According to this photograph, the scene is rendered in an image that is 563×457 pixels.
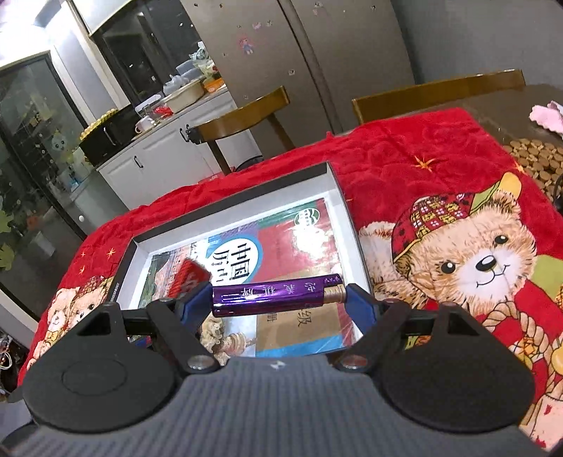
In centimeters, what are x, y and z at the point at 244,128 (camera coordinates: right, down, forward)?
(-13.9, -38.5, 101.8)

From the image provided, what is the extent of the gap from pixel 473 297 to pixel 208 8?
1.346 metres

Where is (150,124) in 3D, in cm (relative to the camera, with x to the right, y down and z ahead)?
(-94.8, -73.3, 168.9)

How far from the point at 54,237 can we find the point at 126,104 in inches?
49.80

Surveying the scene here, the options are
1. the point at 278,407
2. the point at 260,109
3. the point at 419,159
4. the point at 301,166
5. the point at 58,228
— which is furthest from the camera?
the point at 58,228

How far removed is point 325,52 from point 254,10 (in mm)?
386

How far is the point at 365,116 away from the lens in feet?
1.588

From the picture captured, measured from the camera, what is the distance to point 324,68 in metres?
1.077

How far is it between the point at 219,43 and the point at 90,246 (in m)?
1.020

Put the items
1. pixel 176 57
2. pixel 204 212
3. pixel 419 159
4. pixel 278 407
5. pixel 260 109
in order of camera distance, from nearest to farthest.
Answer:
pixel 278 407
pixel 419 159
pixel 204 212
pixel 260 109
pixel 176 57

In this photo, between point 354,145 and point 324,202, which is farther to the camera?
point 354,145

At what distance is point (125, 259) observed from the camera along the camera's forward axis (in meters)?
0.350

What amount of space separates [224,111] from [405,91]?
1.316 meters

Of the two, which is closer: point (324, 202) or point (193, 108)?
point (324, 202)

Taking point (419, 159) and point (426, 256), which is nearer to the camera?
point (426, 256)

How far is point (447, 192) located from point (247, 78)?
3.756ft

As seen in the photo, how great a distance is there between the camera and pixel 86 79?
1605 mm

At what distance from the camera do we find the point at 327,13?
89.7cm

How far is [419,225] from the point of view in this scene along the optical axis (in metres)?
0.224

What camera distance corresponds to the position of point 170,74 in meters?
1.767

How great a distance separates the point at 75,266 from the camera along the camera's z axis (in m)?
0.531

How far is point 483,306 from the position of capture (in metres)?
0.146

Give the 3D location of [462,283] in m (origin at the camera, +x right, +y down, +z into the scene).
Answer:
(0.146, 0.048, 0.167)
